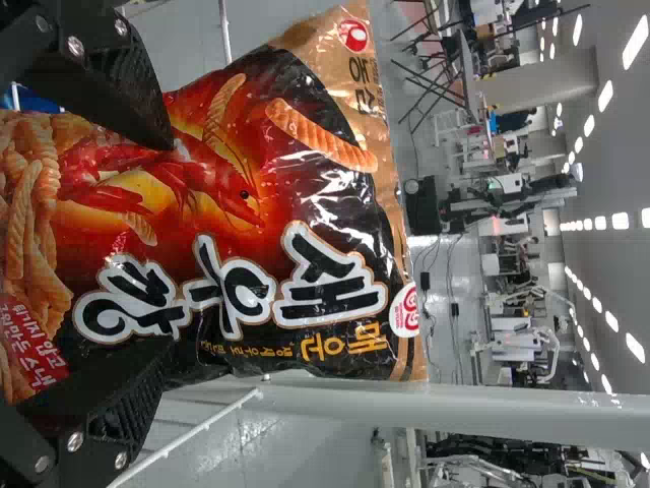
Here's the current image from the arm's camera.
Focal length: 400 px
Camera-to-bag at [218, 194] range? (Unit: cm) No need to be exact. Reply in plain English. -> The bag at [218, 194] appears at a camera distance of 16 cm.
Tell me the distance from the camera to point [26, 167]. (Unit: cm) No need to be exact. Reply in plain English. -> Point [26, 167] sits 17 cm from the camera.
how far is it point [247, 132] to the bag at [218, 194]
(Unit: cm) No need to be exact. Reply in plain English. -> Point [247, 132] and the bag at [218, 194] sit about 3 cm from each other.
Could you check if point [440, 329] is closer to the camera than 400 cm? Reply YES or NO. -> NO
